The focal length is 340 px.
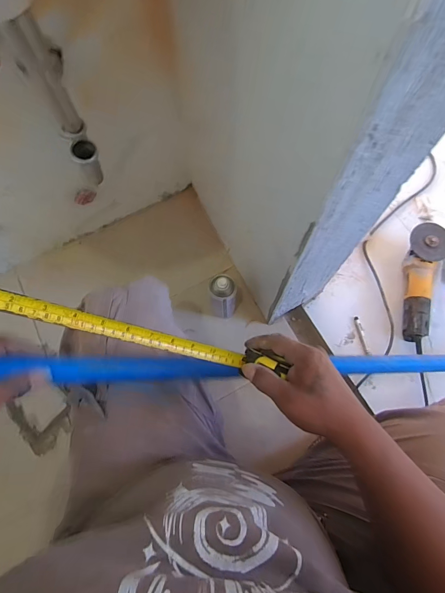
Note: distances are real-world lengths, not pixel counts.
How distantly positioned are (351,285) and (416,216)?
0.959 feet

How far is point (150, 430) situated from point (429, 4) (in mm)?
497

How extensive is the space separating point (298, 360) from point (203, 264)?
23.71 inches

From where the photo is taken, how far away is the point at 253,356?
1.361 feet

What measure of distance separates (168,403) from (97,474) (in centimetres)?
12.3

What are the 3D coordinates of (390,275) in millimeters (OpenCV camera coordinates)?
(439, -54, 900)

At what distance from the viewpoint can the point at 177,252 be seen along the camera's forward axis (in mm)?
936

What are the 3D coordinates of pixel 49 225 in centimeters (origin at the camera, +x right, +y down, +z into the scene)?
(-46.1, -18.8, 91.5)

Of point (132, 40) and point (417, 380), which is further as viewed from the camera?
point (417, 380)

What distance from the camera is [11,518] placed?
30.93 inches

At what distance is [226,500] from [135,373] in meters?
0.224

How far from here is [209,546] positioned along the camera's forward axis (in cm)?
27.9

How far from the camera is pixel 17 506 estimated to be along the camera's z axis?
795mm

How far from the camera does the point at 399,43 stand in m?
0.219

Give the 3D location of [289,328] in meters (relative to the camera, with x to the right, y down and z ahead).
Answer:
(0.177, 0.085, 0.909)

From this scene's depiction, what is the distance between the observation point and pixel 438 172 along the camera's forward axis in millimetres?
1024

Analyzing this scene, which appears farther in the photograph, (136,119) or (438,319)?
(438,319)

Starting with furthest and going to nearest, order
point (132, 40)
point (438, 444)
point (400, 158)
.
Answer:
point (132, 40)
point (438, 444)
point (400, 158)

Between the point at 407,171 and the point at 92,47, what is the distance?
1.805 ft

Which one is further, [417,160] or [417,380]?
[417,380]

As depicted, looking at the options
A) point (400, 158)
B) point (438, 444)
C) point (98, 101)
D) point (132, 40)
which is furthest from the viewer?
point (98, 101)

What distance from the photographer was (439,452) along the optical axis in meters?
0.426

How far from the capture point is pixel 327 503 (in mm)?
444
